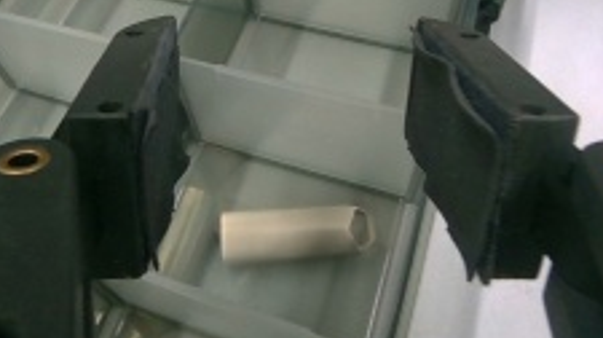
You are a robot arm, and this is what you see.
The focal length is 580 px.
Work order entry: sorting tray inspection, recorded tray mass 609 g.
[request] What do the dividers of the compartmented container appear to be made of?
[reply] They appear to be made of translucent plastic.
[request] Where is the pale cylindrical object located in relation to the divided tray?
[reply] Inside one of its compartments
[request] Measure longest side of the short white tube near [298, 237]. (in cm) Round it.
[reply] 4
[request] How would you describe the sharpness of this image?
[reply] The image is somewhat soft and slightly blurry, with little fine detail.
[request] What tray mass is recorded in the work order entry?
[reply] 609 g
